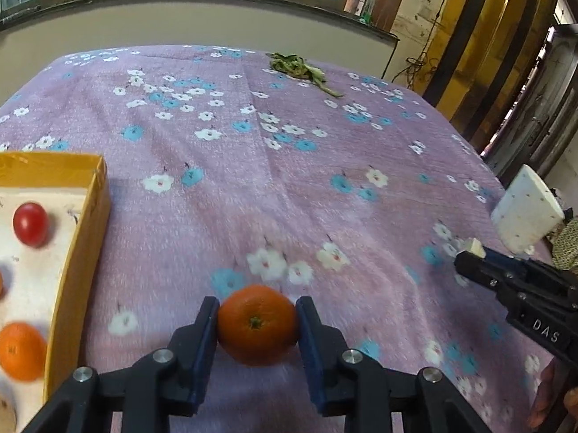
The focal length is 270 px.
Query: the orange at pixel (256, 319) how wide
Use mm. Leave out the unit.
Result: 33
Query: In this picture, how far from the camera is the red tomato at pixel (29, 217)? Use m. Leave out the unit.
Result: 0.139
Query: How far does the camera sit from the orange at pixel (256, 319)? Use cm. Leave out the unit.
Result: 10.4
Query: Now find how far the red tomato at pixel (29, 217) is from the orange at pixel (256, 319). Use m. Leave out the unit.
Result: 0.165
